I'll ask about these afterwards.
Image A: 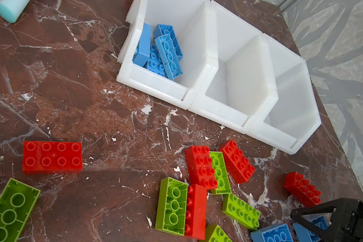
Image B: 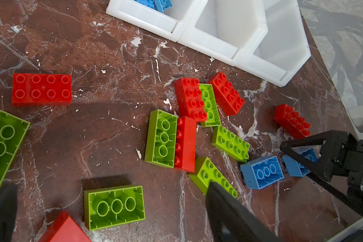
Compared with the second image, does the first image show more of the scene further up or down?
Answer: Up.
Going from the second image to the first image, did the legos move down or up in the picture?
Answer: Down.
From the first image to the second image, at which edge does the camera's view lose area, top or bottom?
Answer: Top.
